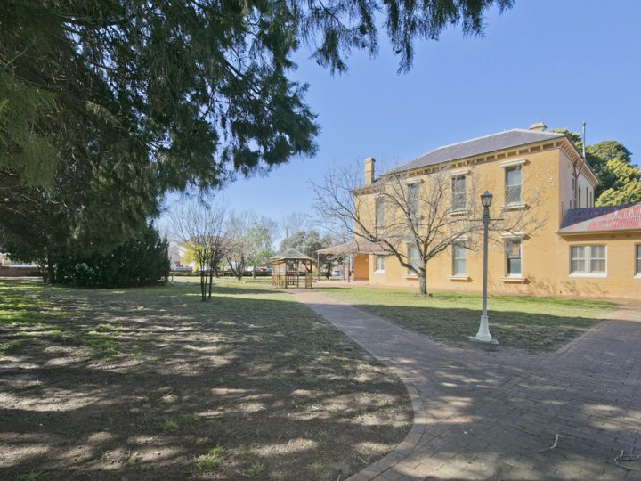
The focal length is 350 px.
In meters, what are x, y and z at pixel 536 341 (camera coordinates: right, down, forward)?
(4.74, 2.22, 7.87)

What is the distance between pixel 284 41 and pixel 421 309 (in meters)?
11.0

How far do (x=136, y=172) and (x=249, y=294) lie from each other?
41.8 feet

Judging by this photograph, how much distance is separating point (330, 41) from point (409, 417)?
438 cm

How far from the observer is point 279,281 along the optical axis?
83.0 ft

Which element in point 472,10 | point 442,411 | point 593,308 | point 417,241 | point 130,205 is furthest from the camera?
point 417,241

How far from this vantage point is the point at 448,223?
17673 mm

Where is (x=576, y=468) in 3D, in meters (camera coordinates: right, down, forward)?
(2.11, 1.88, 2.96)

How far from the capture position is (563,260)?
19.1 meters

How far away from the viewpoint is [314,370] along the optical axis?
17.5 feet

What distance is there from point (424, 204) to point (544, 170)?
22.0 feet

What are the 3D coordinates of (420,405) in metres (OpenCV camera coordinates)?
(1.17, 1.93, 4.15)

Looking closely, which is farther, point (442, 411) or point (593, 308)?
point (593, 308)

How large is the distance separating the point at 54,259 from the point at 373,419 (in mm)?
25075

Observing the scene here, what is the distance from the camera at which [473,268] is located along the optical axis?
72.4 feet

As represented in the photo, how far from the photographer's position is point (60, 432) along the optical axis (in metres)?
3.20

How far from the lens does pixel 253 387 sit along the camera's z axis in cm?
452

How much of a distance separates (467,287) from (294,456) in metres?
21.5

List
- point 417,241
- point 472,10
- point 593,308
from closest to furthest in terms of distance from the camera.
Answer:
1. point 472,10
2. point 593,308
3. point 417,241

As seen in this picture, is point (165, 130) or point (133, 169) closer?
point (165, 130)

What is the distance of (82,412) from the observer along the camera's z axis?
363 centimetres

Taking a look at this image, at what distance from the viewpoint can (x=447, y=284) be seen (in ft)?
76.0
